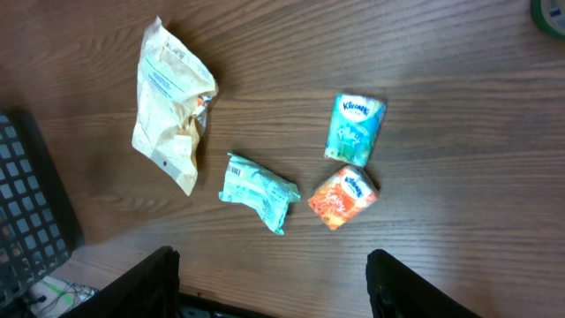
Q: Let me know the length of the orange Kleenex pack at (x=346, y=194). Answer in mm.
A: About 79 mm.
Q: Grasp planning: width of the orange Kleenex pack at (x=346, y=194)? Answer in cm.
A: About 5.2 cm.
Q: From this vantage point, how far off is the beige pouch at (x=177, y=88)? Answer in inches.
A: About 13.8 in.
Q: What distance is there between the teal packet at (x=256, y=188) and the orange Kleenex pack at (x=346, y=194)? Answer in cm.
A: About 12.2 cm.
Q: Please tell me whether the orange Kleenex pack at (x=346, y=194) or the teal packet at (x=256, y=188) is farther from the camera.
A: The teal packet.
